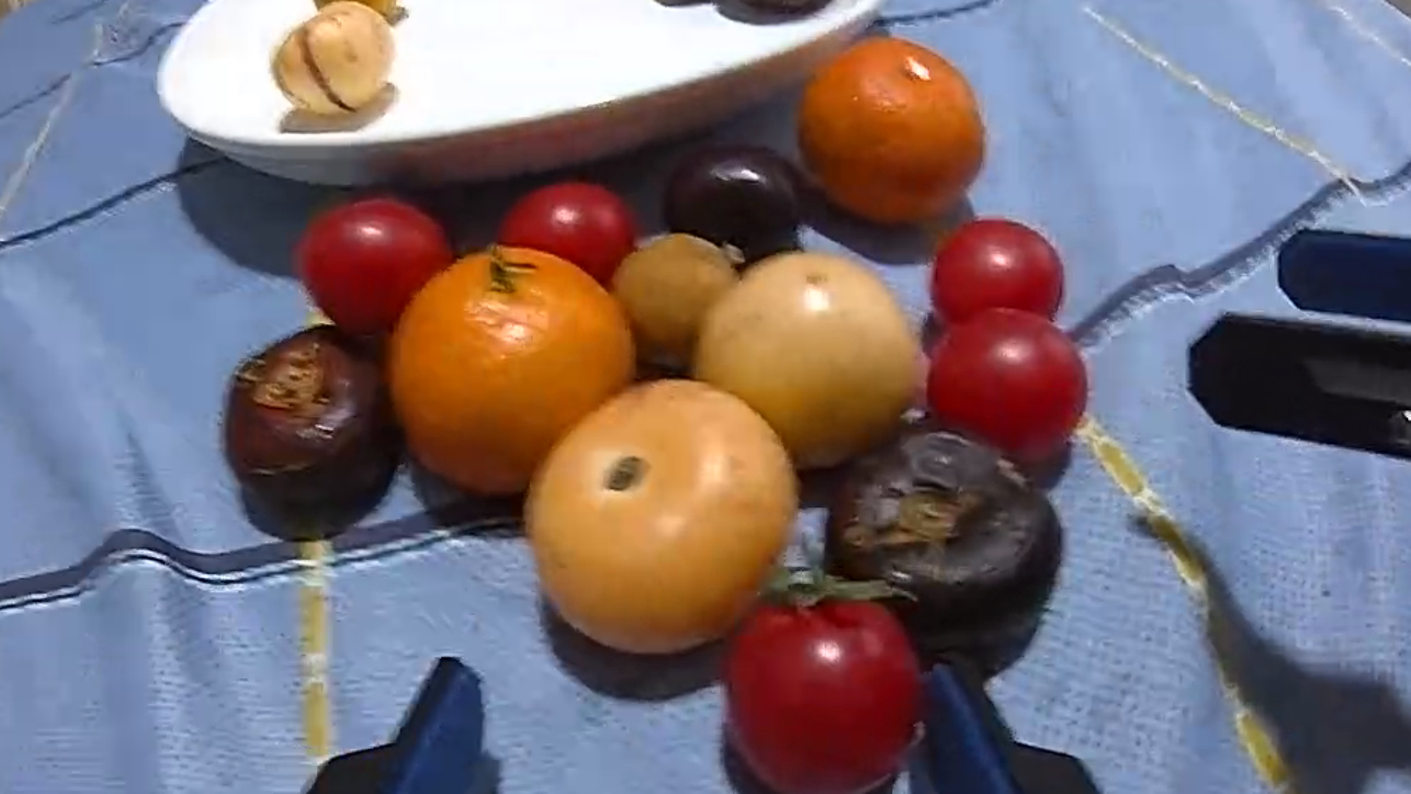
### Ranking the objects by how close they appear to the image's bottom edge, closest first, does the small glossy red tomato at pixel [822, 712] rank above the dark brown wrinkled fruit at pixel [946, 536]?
yes

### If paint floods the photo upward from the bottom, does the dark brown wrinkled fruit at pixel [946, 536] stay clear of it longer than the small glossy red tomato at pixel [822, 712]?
yes

